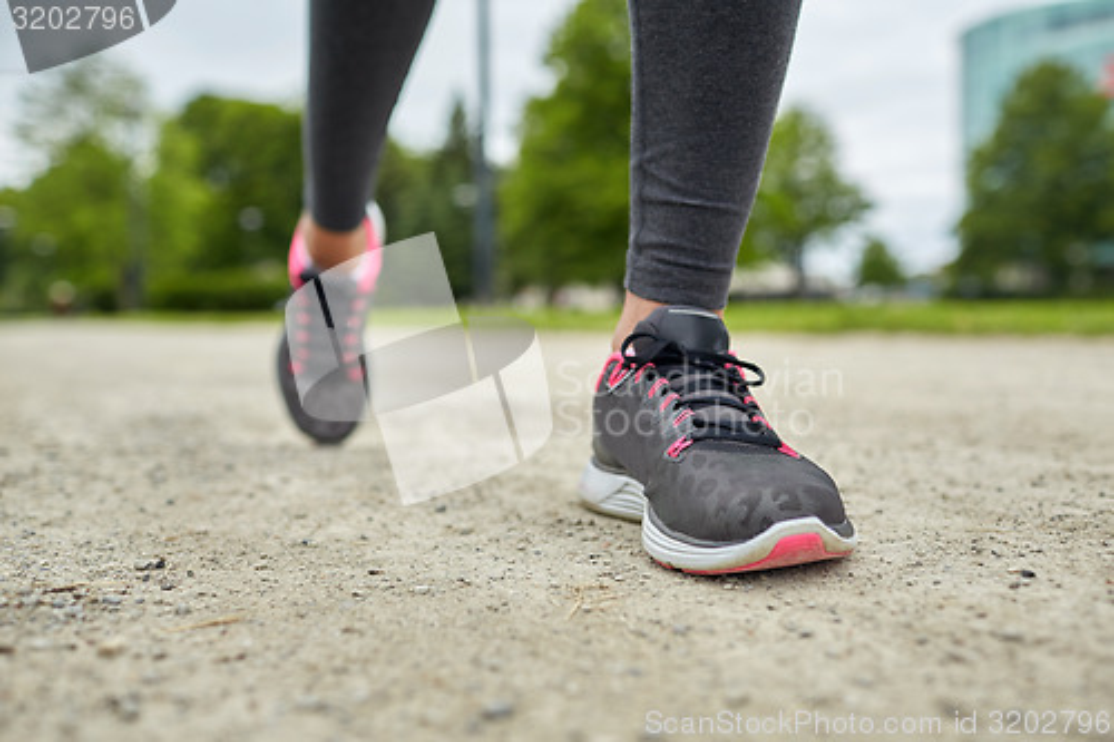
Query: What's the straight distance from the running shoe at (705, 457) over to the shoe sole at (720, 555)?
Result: The vector from the running shoe at (705, 457) to the shoe sole at (720, 555) has a length of 6.1 cm.
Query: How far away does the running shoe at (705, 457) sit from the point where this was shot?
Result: The running shoe at (705, 457) is at a depth of 61.2 cm.
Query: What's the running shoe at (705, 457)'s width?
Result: Edge to edge, the running shoe at (705, 457) spans 10.6 cm.
